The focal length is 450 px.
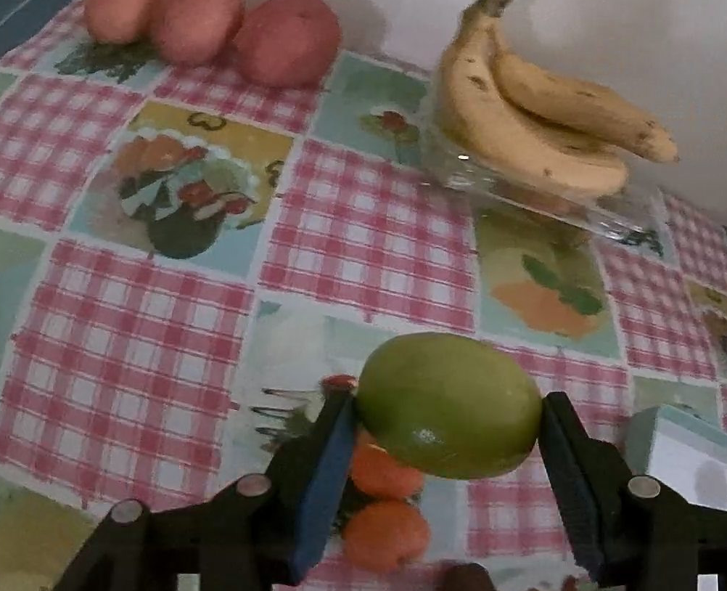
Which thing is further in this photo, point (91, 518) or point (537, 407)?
point (91, 518)

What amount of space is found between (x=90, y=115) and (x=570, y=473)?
1.072 ft

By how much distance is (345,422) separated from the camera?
108 millimetres

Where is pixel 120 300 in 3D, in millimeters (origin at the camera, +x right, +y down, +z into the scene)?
(-127, 4, 207)

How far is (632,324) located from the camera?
0.291 meters

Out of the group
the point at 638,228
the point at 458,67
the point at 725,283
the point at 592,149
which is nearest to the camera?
the point at 458,67

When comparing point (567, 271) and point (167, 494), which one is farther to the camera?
point (567, 271)

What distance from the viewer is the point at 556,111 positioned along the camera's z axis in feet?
0.878

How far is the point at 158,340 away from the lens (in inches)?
8.06

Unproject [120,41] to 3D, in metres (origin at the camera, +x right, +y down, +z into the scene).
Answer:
(-0.206, -0.196, 0.277)

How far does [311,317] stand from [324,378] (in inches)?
1.28

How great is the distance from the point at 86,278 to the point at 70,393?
0.061 meters

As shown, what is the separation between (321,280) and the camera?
9.51 inches

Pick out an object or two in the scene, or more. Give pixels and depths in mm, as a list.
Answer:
- smooth oval green fruit (450, 406): 100 mm
- checked tablecloth (130, 309): 206 mm

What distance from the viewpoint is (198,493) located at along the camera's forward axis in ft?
0.586

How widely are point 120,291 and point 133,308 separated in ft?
0.039

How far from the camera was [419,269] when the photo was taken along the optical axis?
261 mm

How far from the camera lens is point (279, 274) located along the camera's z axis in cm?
23.7
